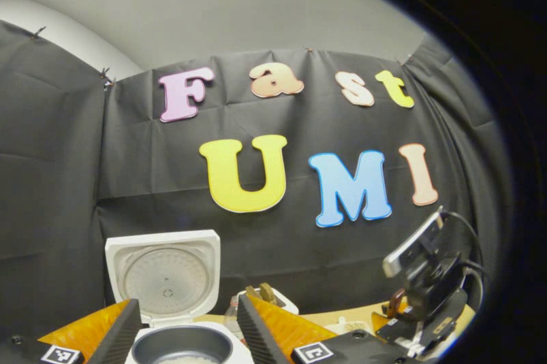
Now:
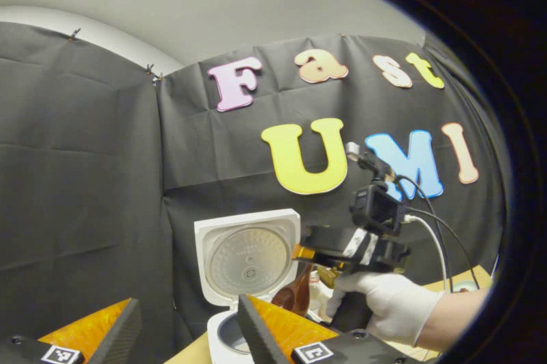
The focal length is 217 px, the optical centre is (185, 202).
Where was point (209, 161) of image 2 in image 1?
[144, 173]
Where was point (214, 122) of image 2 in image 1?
[155, 133]
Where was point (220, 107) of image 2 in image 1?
[163, 118]
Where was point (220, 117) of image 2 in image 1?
[161, 128]
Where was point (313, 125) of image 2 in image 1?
[254, 141]
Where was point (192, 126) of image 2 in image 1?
[133, 136]
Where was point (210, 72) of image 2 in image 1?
[161, 80]
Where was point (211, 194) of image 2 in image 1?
[143, 206]
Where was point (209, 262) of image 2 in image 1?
[122, 280]
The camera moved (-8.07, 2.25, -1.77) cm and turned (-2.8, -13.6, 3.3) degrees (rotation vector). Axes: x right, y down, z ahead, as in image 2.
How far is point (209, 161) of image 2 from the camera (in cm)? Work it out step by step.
Match in image 1: (144, 173)
Lens distortion: too large to triangulate
Estimated depth ≈ 103.2 cm
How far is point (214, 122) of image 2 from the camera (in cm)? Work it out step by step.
Match in image 1: (155, 133)
Lens distortion: too large to triangulate
Estimated depth ≈ 102.7 cm
